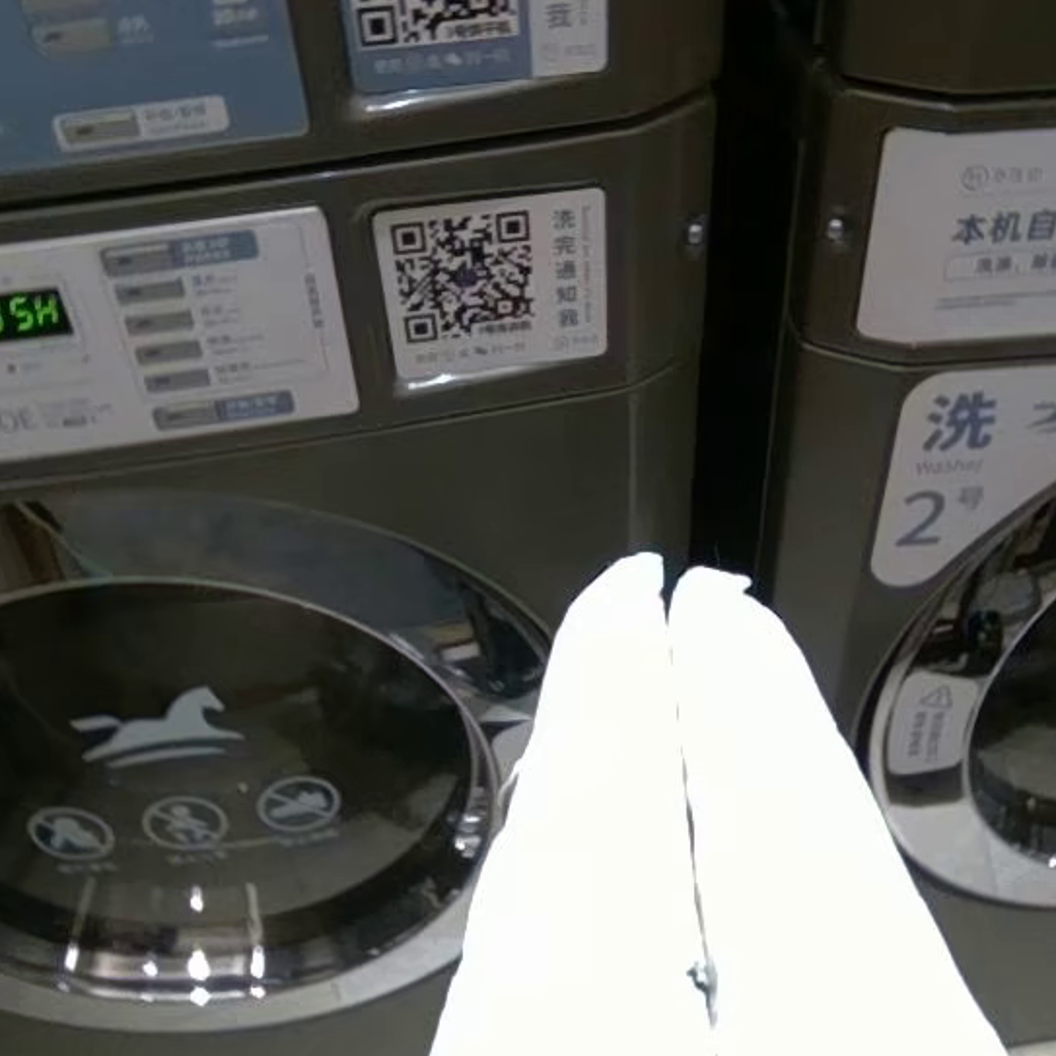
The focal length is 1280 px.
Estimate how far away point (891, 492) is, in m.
0.699
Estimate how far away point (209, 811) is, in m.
0.846
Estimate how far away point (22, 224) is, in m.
0.513
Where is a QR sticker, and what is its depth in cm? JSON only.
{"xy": [500, 259], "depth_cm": 56.5}
